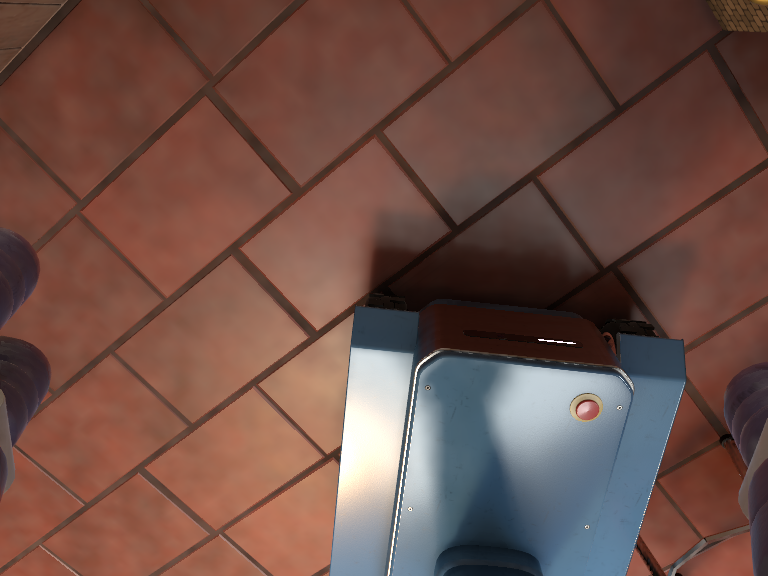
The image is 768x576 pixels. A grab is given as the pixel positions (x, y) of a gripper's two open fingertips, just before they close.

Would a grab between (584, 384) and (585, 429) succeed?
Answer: Yes

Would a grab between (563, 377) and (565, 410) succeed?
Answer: No

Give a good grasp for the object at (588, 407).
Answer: [[568, 414], [603, 399]]

